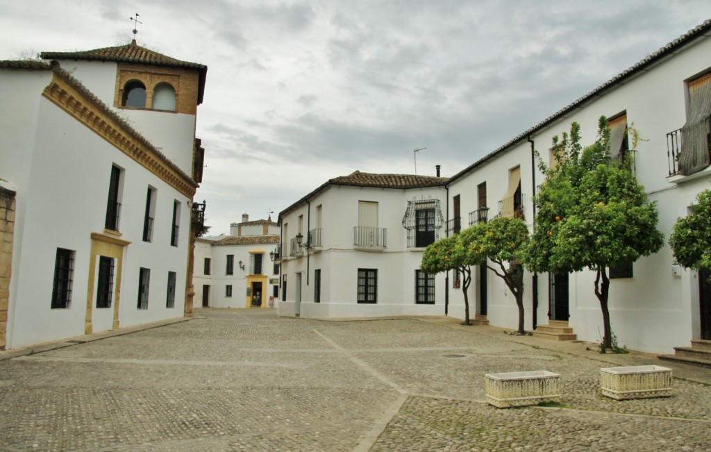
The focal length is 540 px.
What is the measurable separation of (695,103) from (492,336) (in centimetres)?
754

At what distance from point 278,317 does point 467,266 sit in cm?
1059

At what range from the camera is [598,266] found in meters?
10.9

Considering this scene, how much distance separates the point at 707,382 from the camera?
7555 millimetres

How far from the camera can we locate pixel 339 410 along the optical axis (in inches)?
242

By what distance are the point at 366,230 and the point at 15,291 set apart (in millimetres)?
16060

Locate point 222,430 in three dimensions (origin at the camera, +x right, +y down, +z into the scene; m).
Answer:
(-1.29, 1.98, 5.23)

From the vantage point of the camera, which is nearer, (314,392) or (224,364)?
(314,392)

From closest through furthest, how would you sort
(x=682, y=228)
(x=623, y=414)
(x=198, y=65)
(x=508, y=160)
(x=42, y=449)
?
(x=42, y=449), (x=623, y=414), (x=682, y=228), (x=508, y=160), (x=198, y=65)

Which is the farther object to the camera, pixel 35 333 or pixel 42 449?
pixel 35 333

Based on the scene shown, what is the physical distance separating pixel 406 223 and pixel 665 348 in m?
14.9

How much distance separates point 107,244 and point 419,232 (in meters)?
14.1

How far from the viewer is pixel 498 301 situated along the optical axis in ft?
60.4

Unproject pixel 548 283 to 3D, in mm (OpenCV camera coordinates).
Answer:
(5406, 1617, 15117)

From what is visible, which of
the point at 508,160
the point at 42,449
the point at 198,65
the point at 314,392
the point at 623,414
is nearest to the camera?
the point at 42,449

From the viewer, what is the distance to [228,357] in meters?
10.2

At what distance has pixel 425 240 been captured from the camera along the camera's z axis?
24484 mm

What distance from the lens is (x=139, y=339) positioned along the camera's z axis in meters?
12.9

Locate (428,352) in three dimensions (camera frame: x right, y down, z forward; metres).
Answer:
(1.57, 2.70, 11.52)

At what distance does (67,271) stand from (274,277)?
36918 millimetres

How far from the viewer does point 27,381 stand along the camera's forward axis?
710 cm

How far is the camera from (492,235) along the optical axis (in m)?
15.3

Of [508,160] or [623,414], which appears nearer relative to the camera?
[623,414]
